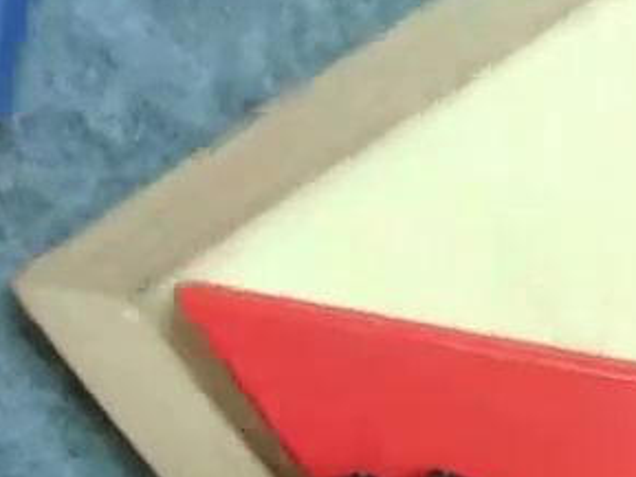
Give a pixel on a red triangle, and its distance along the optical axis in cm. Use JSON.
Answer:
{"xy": [487, 431], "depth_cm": 11.4}

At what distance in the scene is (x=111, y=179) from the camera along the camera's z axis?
0.124 m

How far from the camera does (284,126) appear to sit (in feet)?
0.376

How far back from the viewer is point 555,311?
0.118 meters

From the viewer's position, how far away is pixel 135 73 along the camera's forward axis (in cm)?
12.3

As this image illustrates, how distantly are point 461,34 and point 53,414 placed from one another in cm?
6.8

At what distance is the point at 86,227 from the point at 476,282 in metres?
0.047

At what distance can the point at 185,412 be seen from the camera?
0.384 feet

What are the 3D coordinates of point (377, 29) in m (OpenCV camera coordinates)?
(0.007, -0.025, 0.121)

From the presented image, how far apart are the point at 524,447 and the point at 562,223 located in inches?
1.07

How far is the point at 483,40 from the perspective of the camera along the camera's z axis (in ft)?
0.369

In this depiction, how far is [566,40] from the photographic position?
11.6 cm

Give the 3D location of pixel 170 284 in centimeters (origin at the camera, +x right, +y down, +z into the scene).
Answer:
(-1.7, 0.5, 11.9)

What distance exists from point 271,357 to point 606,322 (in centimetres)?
4.1

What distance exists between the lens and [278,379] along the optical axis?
0.382ft
